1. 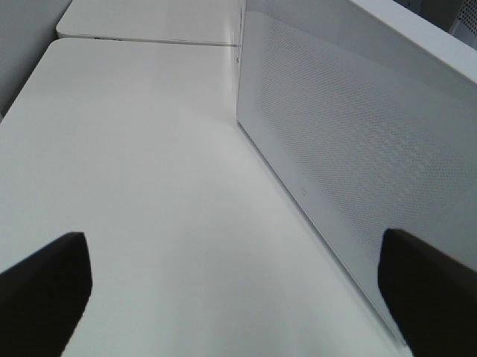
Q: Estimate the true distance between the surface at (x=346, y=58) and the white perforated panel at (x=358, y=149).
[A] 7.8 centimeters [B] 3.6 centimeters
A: A
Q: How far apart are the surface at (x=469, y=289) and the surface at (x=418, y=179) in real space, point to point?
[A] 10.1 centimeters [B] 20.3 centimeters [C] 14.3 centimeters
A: B
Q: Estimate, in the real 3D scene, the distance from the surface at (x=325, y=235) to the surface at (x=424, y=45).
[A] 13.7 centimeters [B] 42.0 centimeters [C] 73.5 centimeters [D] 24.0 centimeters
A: D
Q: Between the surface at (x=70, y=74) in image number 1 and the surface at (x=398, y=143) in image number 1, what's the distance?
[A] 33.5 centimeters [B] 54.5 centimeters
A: B
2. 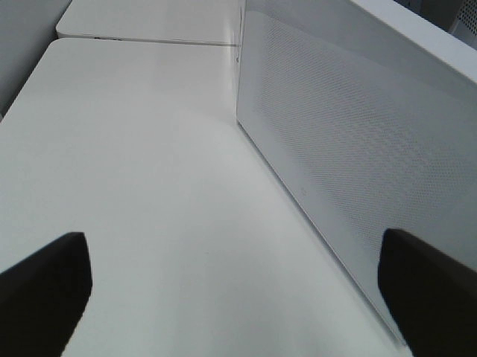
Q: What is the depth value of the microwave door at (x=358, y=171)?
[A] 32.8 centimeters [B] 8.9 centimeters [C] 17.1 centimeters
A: A
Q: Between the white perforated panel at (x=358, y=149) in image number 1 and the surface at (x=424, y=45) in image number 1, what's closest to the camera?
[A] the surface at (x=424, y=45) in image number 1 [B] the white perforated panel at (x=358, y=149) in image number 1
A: A
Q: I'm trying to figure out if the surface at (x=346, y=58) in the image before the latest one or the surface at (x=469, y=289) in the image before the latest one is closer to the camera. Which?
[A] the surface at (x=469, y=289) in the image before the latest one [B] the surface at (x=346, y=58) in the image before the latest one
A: A
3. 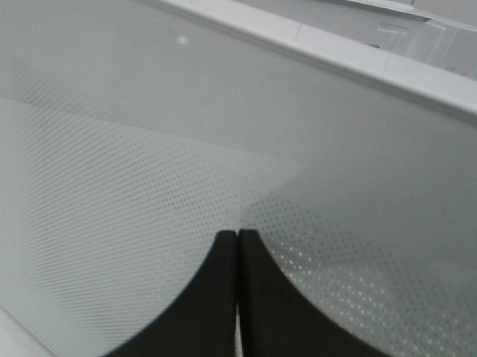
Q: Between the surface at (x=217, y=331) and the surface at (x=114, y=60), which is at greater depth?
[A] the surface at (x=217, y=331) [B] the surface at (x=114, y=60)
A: B
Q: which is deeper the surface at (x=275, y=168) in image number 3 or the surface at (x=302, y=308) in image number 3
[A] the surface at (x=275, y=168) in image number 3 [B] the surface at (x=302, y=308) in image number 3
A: A
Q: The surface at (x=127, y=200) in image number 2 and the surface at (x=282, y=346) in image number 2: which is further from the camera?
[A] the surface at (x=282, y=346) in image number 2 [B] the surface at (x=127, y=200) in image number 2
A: B
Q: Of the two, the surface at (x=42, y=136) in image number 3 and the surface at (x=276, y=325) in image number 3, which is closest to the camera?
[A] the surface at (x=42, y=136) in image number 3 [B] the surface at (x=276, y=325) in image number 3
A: B
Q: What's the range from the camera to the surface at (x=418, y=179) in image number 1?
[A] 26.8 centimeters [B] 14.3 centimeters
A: A
